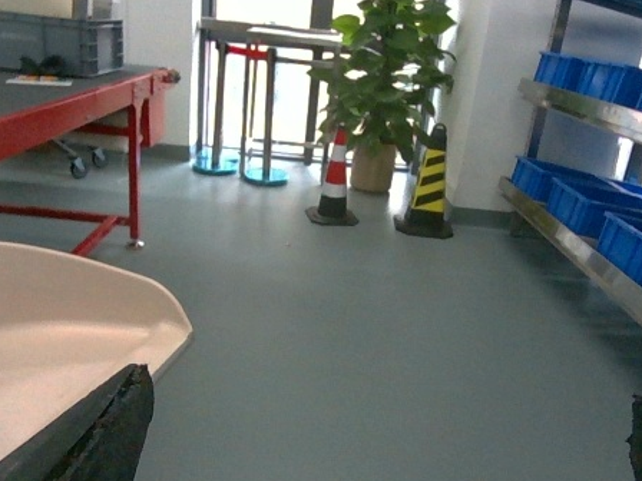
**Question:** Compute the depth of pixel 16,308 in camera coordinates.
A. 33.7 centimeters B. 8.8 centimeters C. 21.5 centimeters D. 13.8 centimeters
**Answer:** A. 33.7 centimeters

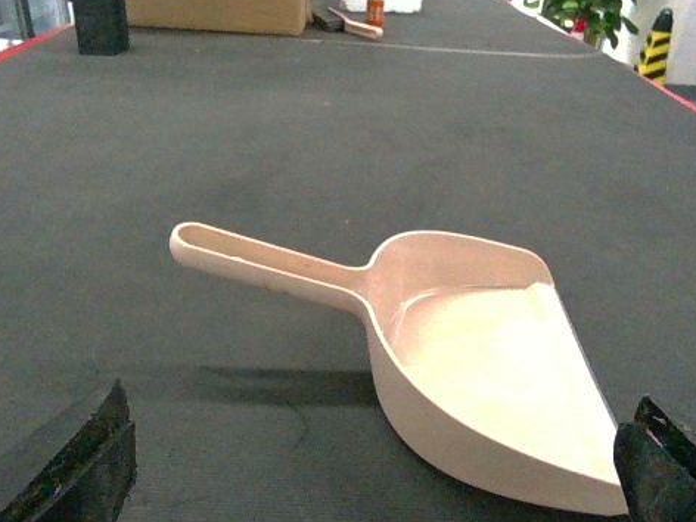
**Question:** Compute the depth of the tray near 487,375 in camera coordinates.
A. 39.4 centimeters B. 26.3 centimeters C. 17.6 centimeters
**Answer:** A. 39.4 centimeters

